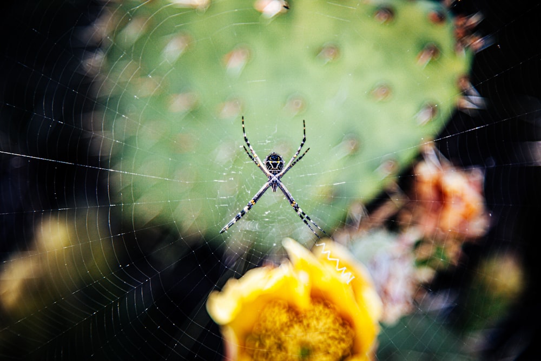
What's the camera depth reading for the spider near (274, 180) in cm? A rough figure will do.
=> 14 cm
